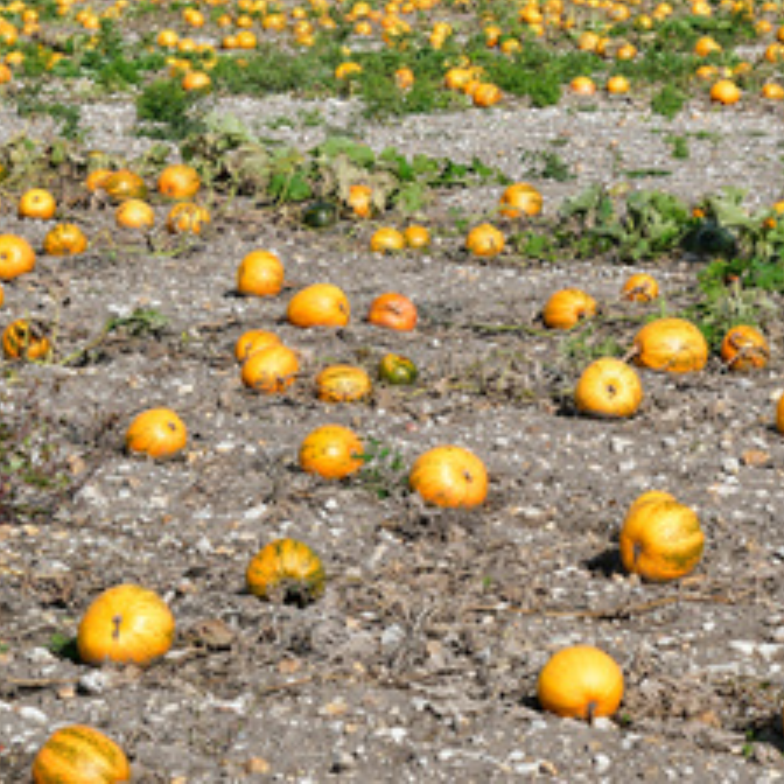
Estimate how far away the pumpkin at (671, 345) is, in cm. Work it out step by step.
Edge pixels: (633, 345), (708, 345)
Real span ≈ 27.3 cm
Span in pixels = 708 - 633 = 75 px
Focal length ≈ 3340 px
Depth = focal length × real span / span in pixels = 3340 × 27.3 / 75 = 1215.8 cm
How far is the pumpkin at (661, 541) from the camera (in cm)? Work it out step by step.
Edge pixels: (661, 490), (661, 582)
Real span ≈ 24.0 cm
Span in pixels = 582 - 490 = 92 px
Depth = focal length × real span / span in pixels = 3340 × 24.0 / 92 = 871.3 cm
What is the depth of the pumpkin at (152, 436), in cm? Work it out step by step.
Edge pixels: (125, 435), (187, 435)
Real span ≈ 19.2 cm
Span in pixels = 187 - 125 = 62 px
Depth = focal length × real span / span in pixels = 3340 × 19.2 / 62 = 1034.3 cm
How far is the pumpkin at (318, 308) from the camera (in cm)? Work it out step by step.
Edge pixels: (286, 307), (350, 306)
Real span ≈ 24.7 cm
Span in pixels = √((350 - 286)² + (307 - 306)²) = 64 px
Depth = focal length × real span / span in pixels = 3340 × 24.7 / 64 = 1289.0 cm
